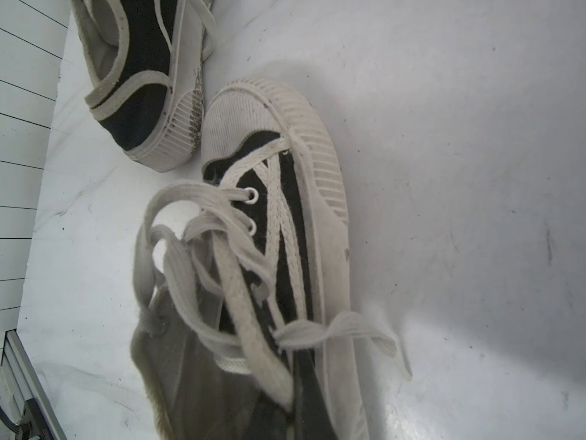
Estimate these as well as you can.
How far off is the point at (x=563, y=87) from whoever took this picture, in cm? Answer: 11.0 cm
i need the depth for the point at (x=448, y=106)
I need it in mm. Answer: 131 mm
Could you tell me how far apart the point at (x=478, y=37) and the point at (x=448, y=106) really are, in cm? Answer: 3.4 cm
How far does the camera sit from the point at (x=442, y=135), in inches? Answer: 5.2 in
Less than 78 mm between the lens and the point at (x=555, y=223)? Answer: no
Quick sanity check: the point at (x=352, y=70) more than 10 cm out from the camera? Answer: yes
